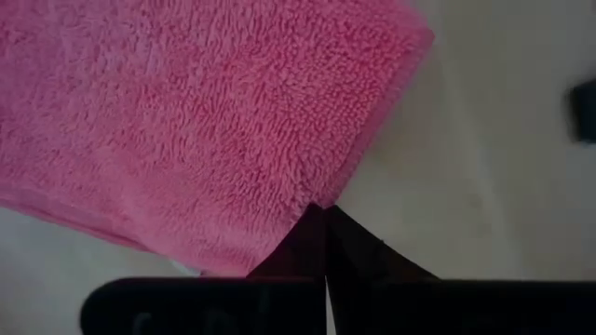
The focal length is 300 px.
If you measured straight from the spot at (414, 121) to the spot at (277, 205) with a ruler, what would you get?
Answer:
I get 7.0 cm.
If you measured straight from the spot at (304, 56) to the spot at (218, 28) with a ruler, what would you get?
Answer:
I get 3.5 cm.
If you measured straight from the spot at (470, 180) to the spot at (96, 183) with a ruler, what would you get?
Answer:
I get 17.0 cm.
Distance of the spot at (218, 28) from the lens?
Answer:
Estimated at 11.6 cm.
